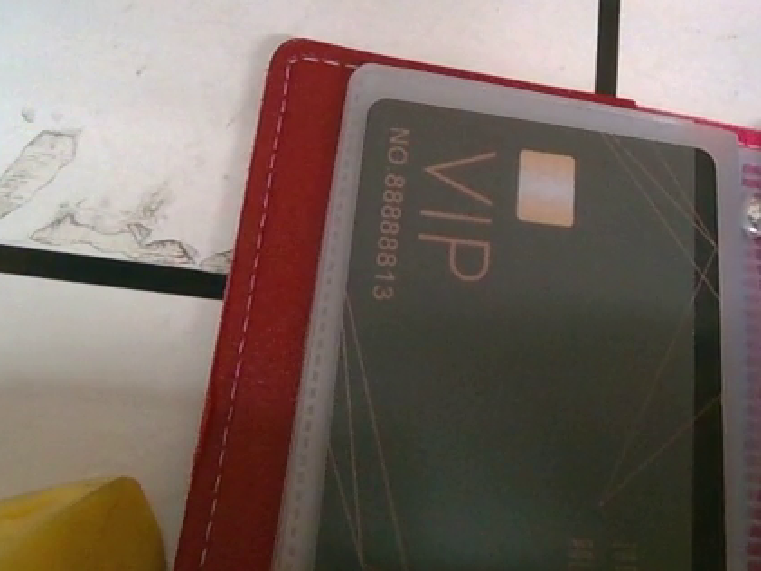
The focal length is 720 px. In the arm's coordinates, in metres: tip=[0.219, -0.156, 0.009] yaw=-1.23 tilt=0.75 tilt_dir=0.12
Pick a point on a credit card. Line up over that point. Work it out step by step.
Credit card: pixel (521, 524)
Going straight down, the gripper lands at: (482, 510)
Offset right in the image ~ 0.005 m
Offset up in the image ~ -0.002 m
Image right, in the arm's axes = (cos(yaw), sin(yaw)) = (cos(-1.23), sin(-1.23)) = (0.334, -0.942)
Image up, in the arm's axes = (-sin(yaw), cos(yaw)) = (0.942, 0.334)
Move = offset right * image right + offset up * image up = 0.005 * (0.334, -0.942) + (-0.002) * (0.942, 0.334) = (0.000, -0.005) m
Target = tip + move = (0.219, -0.156) + (0.000, -0.005) = (0.219, -0.161) m
Distance to move = sqrt(0.000**2 + (-0.005)**2) = 0.005 m
Lined up already (within 0.02 m)? 0.005 < 0.02, so yes
